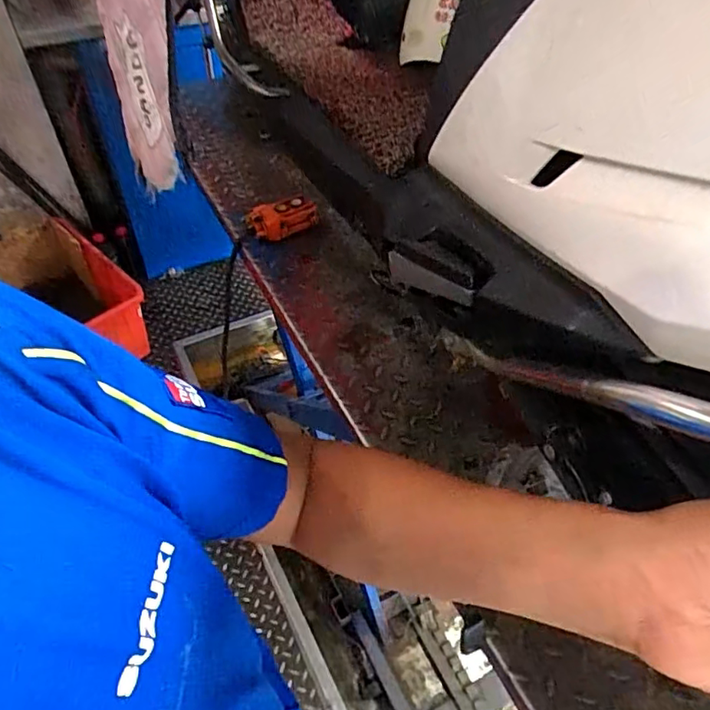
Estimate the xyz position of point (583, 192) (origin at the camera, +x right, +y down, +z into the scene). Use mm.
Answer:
(118, -84, 286)

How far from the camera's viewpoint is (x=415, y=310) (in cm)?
85.8

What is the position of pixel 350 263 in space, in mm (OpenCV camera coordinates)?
(-8, -151, 912)

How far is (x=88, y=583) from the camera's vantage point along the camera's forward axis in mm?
219

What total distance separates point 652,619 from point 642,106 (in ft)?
0.993

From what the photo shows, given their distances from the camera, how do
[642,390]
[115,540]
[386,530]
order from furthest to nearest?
[386,530]
[642,390]
[115,540]

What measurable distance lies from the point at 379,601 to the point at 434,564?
136.8 centimetres

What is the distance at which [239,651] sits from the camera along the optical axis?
37.4 cm

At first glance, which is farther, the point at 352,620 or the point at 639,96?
the point at 352,620

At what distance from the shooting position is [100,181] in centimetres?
179.9

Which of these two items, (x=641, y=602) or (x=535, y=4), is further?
(x=535, y=4)

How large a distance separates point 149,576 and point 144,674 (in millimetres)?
41

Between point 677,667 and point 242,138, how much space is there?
1.030m

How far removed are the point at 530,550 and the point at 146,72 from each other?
0.504 metres

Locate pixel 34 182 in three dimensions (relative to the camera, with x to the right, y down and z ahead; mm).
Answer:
(-982, -528, 1695)

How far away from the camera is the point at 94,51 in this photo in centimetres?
148.1

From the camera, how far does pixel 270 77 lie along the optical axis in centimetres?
73.0

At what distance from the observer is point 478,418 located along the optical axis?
77.4cm

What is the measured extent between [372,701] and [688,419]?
4.984ft

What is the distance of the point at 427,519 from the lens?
12.78 inches

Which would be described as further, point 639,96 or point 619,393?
point 639,96

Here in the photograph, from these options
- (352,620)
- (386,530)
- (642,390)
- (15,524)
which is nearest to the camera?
(15,524)

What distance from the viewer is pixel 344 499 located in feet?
1.193
